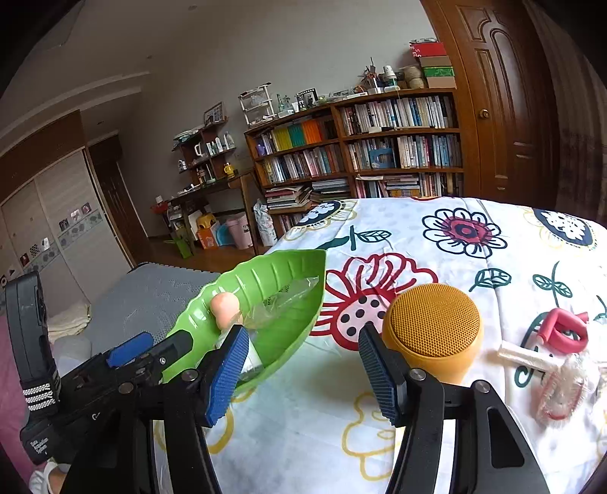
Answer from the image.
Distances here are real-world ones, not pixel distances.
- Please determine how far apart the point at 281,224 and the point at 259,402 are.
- About 1.97 metres
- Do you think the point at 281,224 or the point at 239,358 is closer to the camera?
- The point at 239,358
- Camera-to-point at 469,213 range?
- About 0.34 metres
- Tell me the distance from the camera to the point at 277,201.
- About 1.90 metres
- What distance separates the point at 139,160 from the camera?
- About 2.94 metres
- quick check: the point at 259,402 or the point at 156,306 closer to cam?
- The point at 259,402
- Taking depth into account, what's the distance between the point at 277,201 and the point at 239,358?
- About 1.90 metres
